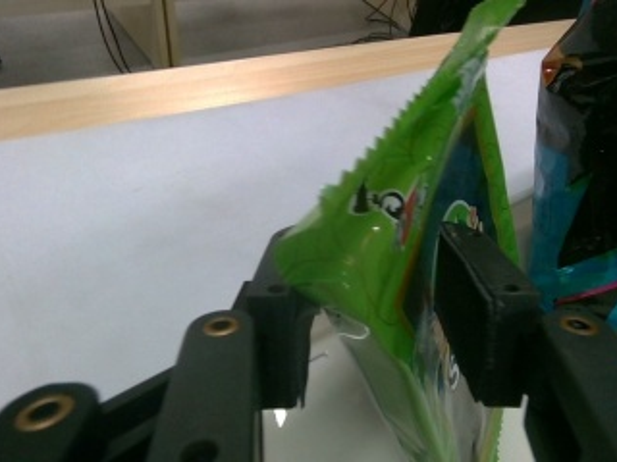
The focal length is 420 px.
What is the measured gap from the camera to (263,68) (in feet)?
1.156

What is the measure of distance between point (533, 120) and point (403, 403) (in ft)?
1.073

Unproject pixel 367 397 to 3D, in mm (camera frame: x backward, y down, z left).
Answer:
(-169, 68, -24)

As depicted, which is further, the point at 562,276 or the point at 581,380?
the point at 562,276

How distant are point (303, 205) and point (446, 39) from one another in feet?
1.054

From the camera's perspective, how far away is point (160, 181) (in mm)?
230

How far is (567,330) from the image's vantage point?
63 millimetres

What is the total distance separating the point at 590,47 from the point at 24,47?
1697 mm

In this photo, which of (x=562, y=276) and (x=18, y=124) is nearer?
(x=562, y=276)

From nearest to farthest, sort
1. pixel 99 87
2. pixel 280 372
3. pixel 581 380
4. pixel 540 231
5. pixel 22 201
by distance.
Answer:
1. pixel 581 380
2. pixel 280 372
3. pixel 540 231
4. pixel 22 201
5. pixel 99 87

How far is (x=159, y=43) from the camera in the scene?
4.393ft

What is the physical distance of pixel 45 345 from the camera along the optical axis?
0.549ft

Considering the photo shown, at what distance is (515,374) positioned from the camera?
2.78 inches

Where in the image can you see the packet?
(409, 239)

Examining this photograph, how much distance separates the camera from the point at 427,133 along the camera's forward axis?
0.281 ft

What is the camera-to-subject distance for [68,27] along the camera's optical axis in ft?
4.934

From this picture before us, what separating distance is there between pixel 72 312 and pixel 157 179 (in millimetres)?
83

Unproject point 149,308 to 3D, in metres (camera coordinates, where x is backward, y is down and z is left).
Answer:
(-0.183, 0.033, 0.067)
